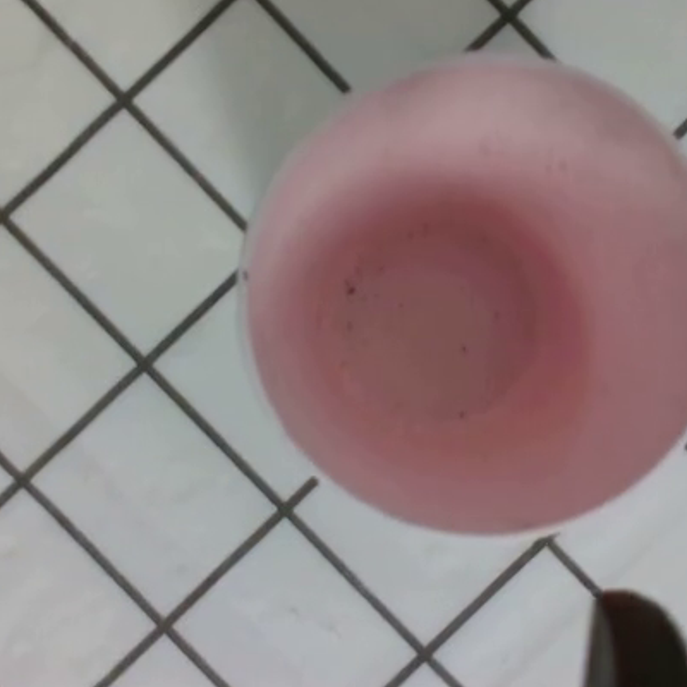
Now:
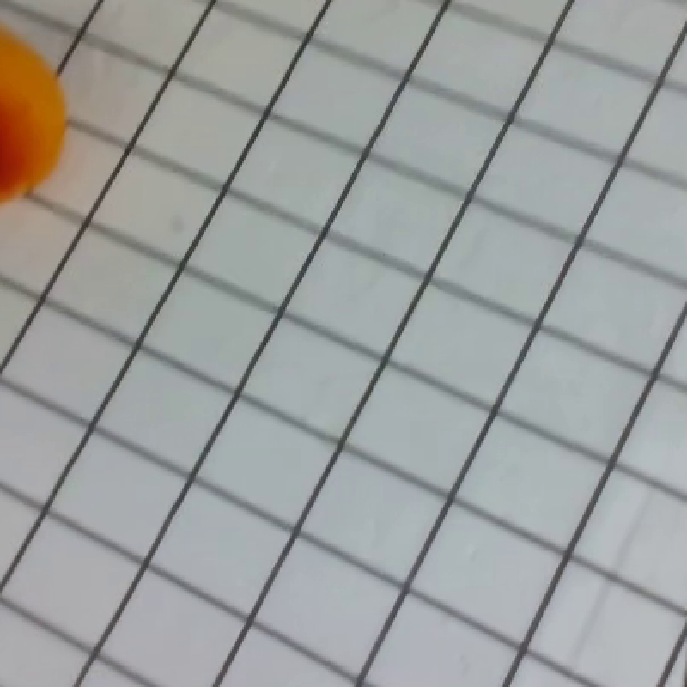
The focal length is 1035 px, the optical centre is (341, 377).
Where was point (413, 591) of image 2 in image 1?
out of view
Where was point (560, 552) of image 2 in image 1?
out of view
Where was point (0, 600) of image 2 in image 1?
out of view
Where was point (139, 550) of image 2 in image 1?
out of view
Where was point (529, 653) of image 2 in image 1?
out of view
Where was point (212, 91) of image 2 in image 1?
out of view
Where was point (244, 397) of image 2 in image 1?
out of view
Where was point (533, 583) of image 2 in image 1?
out of view
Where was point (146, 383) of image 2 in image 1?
out of view
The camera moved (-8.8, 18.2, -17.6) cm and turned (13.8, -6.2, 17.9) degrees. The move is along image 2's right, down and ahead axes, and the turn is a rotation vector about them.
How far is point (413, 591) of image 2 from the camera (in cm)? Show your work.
Match in image 1: out of view, so can't triangulate
Depth ≈ 43.3 cm
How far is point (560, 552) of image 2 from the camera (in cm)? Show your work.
Match in image 1: out of view, so can't triangulate
Depth ≈ 42.7 cm
